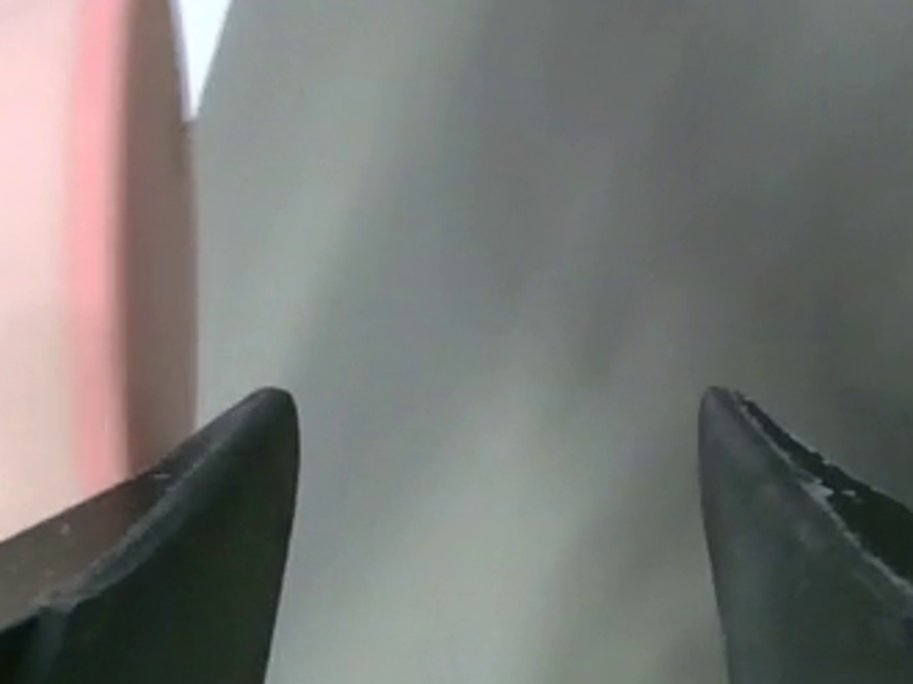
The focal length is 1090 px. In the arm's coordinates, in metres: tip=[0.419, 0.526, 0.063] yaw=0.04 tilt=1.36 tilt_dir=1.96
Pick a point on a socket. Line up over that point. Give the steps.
Socket: pixel (1, 244)
Where the gripper would land: (496, 409)
Error right in the picture ≈ 0.016 m (measured in the arm's xy plane; from this camera angle, the point appears left of the landing spot)
Error up in the picture ≈ 0.007 m
Picture right, in the arm's axes = (cos(yaw), sin(yaw)) = (cos(0.04), sin(0.04)) = (0.999, 0.040)
Picture up, in the arm's axes = (-sin(yaw), cos(yaw)) = (-0.040, 0.999)
Move = error right · picture right + error up · picture up = 0.016 · (0.999, 0.040) + 0.007 · (-0.040, 0.999) = (0.016, 0.008) m
New position = tip + move = (0.419, 0.526) + (0.016, 0.008) = (0.435, 0.534) m
Distance to move = √(0.016² + 0.008²) = 0.018 m
Already lined up (within 0.02 m)? 0.018 < 0.02, so yes
